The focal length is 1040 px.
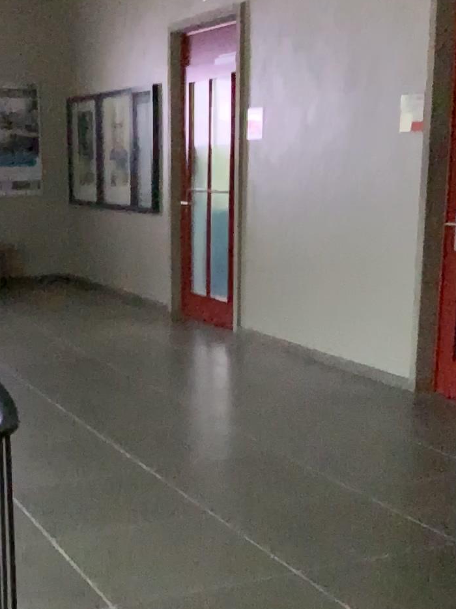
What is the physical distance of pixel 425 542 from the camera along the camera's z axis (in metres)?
3.84

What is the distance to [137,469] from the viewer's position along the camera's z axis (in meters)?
4.68

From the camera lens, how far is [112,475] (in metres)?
4.62

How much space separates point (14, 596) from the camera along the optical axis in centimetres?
318

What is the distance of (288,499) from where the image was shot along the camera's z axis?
4305 millimetres

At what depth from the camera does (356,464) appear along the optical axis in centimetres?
475
